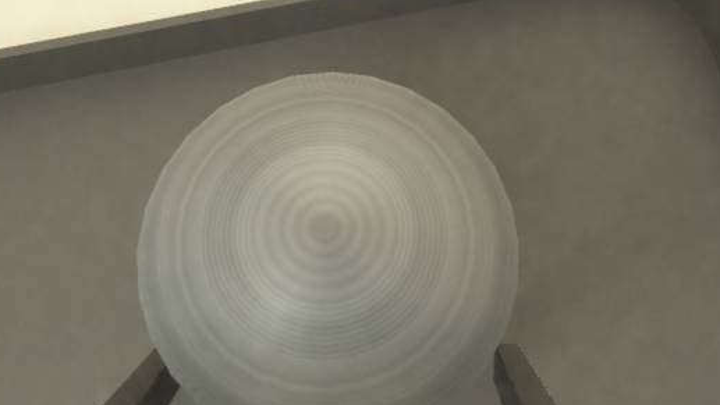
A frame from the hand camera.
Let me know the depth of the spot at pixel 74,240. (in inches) The camera is 5.2 in from the spot at pixel 74,240.
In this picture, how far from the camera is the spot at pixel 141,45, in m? I'd say 0.133 m.
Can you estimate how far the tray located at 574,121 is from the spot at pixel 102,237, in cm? My estimate is 12.5 cm.
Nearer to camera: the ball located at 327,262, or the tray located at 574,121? I'd say the ball.
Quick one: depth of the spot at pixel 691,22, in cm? The spot at pixel 691,22 sits about 14.7 cm away.
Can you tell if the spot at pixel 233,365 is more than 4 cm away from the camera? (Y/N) Y
